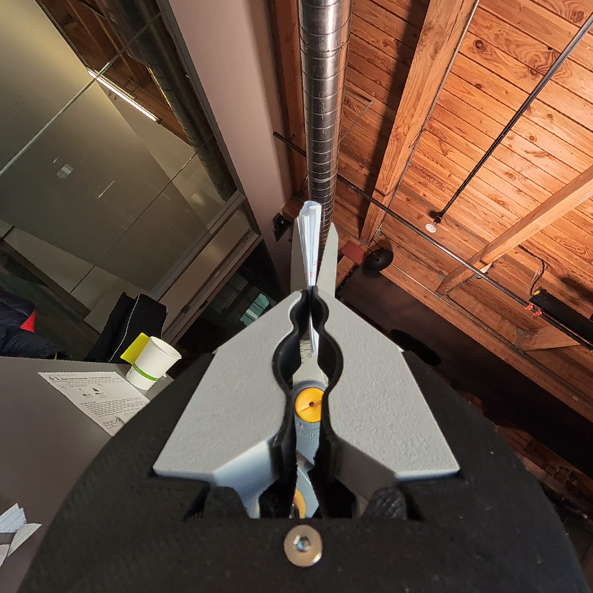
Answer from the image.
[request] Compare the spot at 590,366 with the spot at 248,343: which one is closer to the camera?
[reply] the spot at 248,343
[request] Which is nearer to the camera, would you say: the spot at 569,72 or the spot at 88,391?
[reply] the spot at 88,391
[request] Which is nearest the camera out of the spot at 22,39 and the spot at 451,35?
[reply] the spot at 22,39
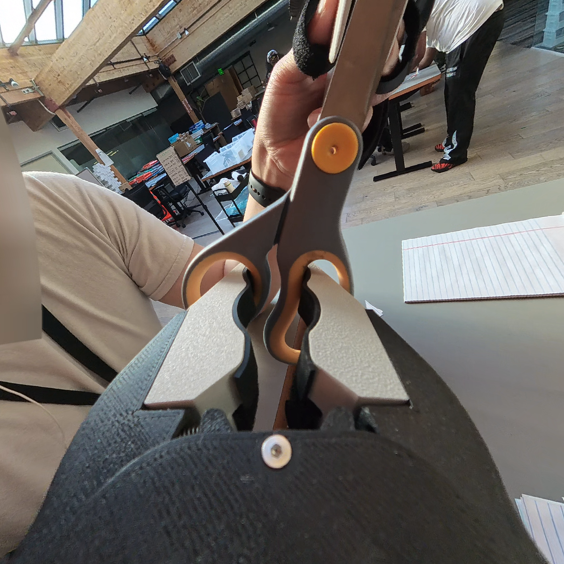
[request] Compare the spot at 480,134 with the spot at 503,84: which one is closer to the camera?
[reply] the spot at 480,134
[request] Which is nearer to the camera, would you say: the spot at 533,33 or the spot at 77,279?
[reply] the spot at 77,279
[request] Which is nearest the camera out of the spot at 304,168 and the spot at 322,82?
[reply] the spot at 304,168
